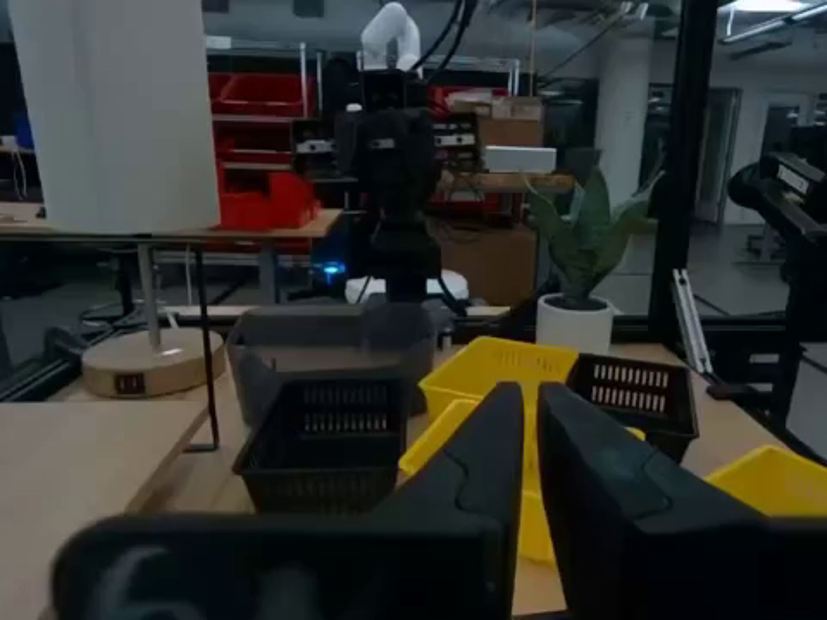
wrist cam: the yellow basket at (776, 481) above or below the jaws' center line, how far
Roughly 18.5 cm down.
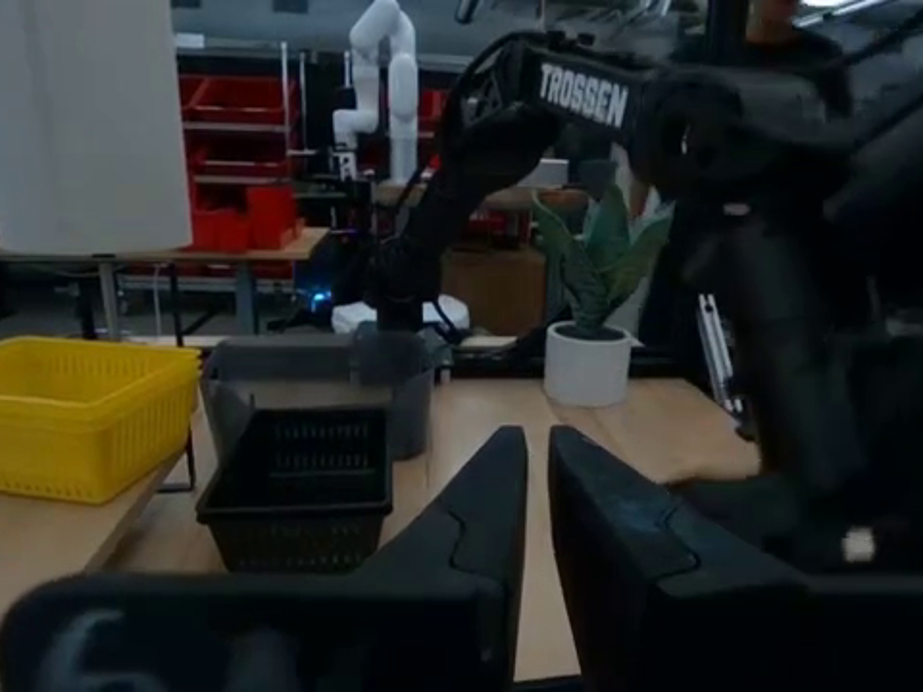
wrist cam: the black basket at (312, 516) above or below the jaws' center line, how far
Roughly 16.5 cm down.
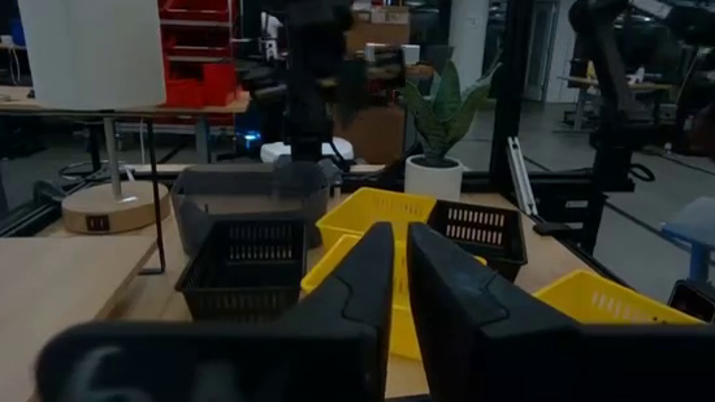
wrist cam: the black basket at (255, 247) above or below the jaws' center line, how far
Roughly 20.6 cm down.
